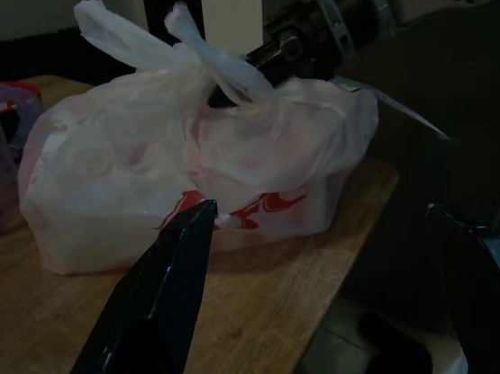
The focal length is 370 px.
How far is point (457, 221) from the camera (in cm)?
9.1
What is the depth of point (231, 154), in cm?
25.9
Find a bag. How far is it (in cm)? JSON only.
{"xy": [188, 170], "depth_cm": 26.0}
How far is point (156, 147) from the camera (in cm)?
26.8
